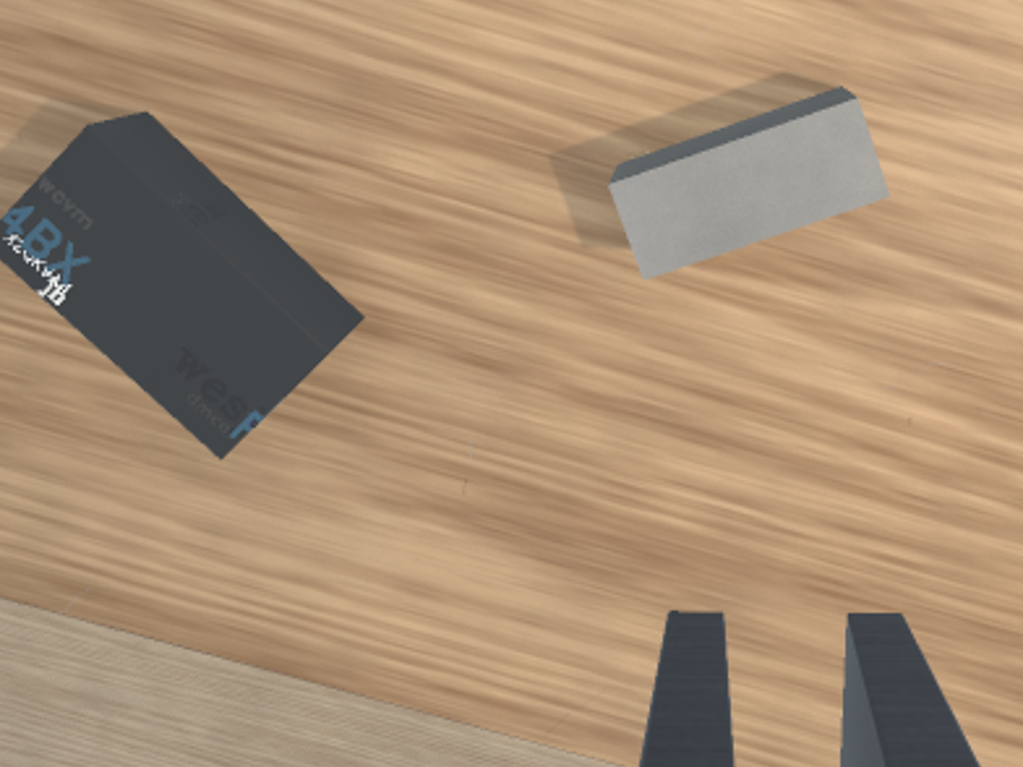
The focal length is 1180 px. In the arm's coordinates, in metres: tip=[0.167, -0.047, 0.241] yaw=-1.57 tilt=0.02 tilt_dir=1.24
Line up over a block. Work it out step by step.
Block: at (747, 181)
Going straight down, the gripper lands at: (726, 206)
Gap right in the image: about 0.006 m
Gap up in the image: about 0.008 m
Image right, in the arm's axes = (cos(yaw), sin(yaw)) = (cos(-1.57), sin(-1.57)) = (0.001, -1.000)
Image up, in the arm's axes = (-sin(yaw), cos(yaw)) = (1.000, 0.001)
Move = gap right * image right + gap up * image up = 0.006 * (0.001, -1.000) + 0.008 * (1.000, 0.001) = (0.008, -0.006) m
Target = tip + move = (0.167, -0.047) + (0.008, -0.006) = (0.175, -0.053) m
Distance to move = sqrt(0.008^2 + (-0.006)^2) = 0.010 m
Lined up to begin with (within 0.02 m)? 0.010 < 0.02, so yes
